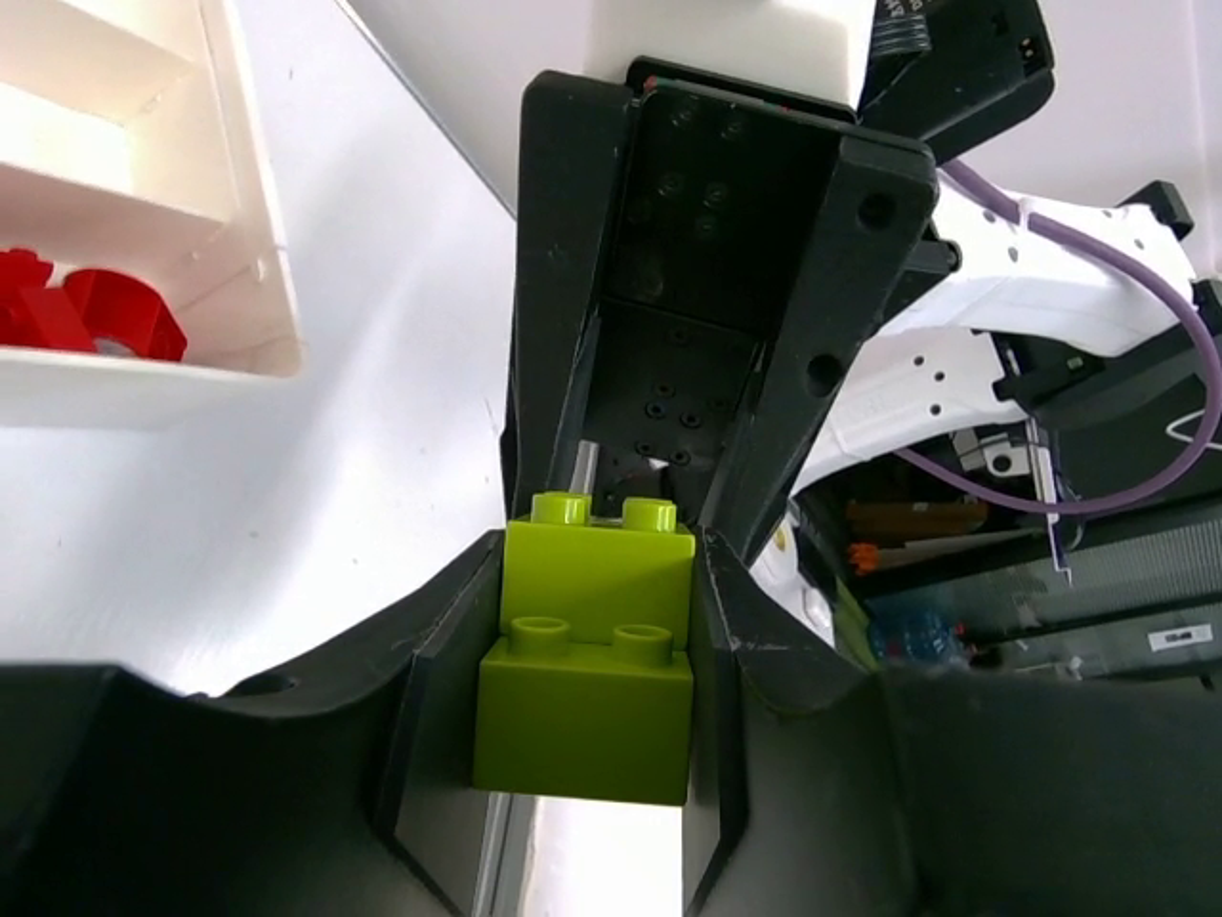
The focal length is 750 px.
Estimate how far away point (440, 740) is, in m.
0.092
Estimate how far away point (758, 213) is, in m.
0.161
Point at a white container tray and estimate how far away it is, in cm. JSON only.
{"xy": [134, 163], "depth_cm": 37.5}
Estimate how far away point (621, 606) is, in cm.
12.4
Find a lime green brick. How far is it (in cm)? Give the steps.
Pixel: (596, 574)
Opposite edges: (593, 643), (601, 521)
Span in pixels = √((601 − 593)² + (643 − 521)²) = 122 px
True span ≈ 2.0 cm
Depth = focal length × true span / span in pixels = 750 × 2.0 / 122 = 12.3 cm
